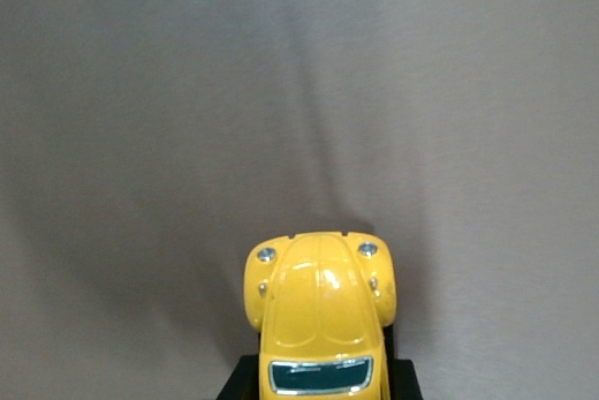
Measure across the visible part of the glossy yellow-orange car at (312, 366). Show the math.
Actual span ≈ 3.5 cm
Edge pixels: (259, 366), (386, 366)
Span in pixels = 386 − 259 = 127 px
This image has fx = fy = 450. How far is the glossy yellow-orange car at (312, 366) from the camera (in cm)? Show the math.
Depth = focal length × actual span ÷ span in pixels = 450 × 3.5 ÷ 127 = 12.4 cm
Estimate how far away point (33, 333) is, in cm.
15.0
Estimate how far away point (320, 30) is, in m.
0.14
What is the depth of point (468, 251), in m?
0.15
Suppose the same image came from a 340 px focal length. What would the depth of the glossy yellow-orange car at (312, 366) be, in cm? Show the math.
Depth = focal length × actual span ÷ span in pixels = 340 × 3.5 ÷ 127 = 9.4 cm
